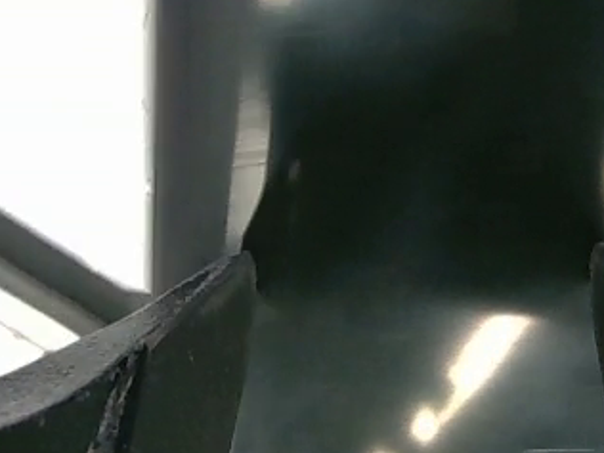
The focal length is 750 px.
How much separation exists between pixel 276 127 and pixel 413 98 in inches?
1.12

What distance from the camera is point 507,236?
0.513 ft

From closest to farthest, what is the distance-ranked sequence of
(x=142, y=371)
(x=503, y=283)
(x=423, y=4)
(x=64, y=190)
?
(x=142, y=371) < (x=423, y=4) < (x=503, y=283) < (x=64, y=190)

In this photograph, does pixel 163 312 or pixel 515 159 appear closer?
pixel 163 312

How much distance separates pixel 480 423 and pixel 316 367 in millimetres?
42

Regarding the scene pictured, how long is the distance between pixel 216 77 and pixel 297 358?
0.218ft

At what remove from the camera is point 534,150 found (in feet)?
0.485

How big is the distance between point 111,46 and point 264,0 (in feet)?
0.679

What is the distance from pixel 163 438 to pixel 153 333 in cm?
1.4

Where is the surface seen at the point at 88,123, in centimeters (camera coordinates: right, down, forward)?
(-9.3, -4.6, 34.9)

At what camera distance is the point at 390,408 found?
0.590 ft

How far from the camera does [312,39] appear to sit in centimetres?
14.6

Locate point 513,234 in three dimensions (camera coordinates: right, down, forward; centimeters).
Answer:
(4.5, 0.2, 15.6)

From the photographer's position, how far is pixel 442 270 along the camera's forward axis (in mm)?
161

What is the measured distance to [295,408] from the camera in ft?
0.597

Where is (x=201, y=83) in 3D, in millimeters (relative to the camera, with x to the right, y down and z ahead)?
(-19, -29, 152)

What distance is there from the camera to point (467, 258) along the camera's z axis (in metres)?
0.160

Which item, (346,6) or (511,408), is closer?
(346,6)

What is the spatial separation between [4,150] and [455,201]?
0.867 ft

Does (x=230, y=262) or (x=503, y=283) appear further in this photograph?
(x=503, y=283)

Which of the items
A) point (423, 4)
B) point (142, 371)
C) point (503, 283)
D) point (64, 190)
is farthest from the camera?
point (64, 190)

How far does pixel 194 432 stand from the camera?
0.116m

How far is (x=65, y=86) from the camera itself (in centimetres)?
34.4
